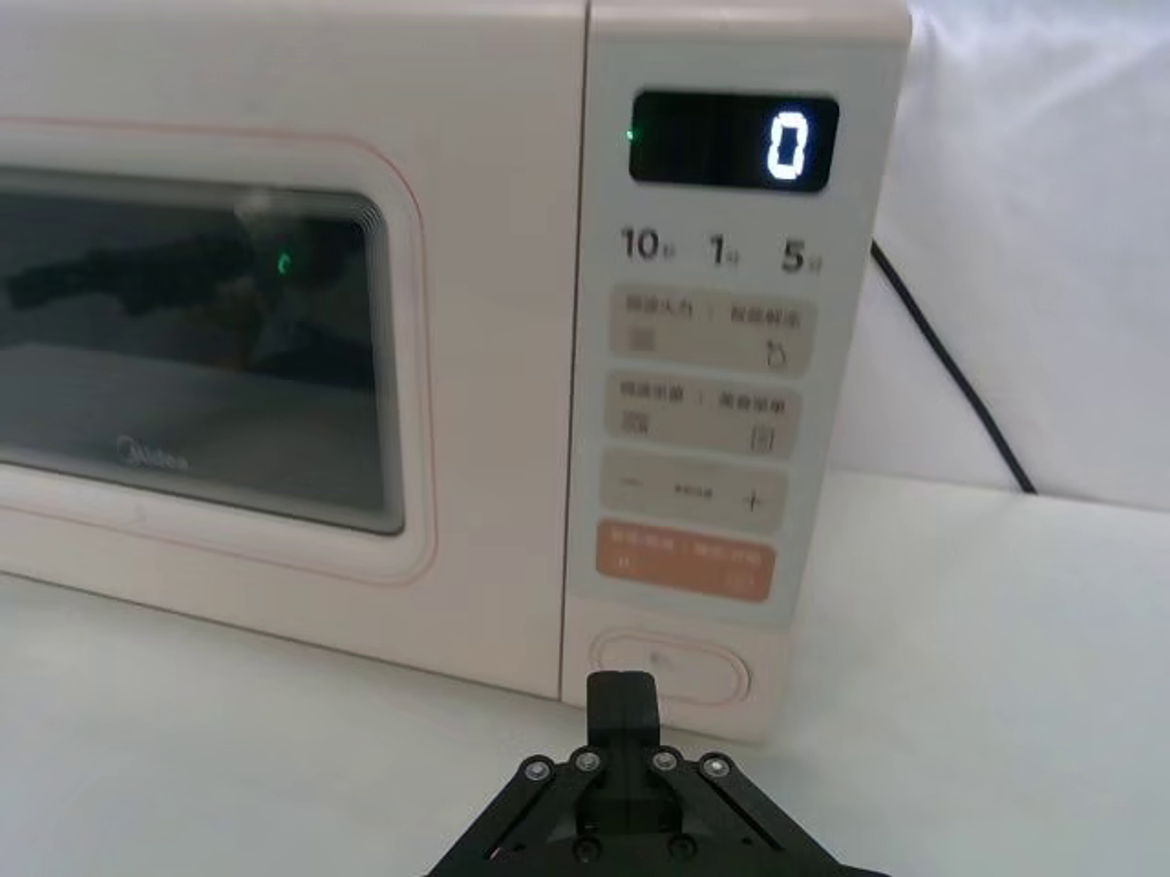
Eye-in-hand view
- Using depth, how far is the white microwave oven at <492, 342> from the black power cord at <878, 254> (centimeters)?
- approximately 32.5 centimeters
